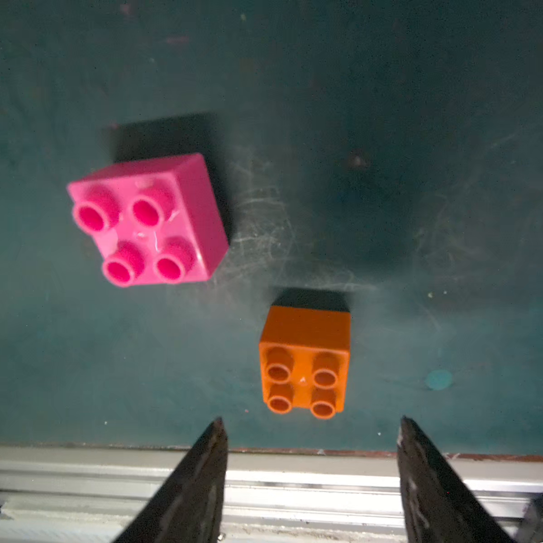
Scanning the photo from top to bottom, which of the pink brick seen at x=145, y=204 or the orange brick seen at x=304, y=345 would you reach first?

the pink brick

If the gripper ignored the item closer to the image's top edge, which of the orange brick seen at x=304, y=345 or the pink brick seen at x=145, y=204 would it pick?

the orange brick

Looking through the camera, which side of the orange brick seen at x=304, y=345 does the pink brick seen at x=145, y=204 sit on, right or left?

left

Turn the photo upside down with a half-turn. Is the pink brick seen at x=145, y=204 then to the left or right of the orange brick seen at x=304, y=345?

right

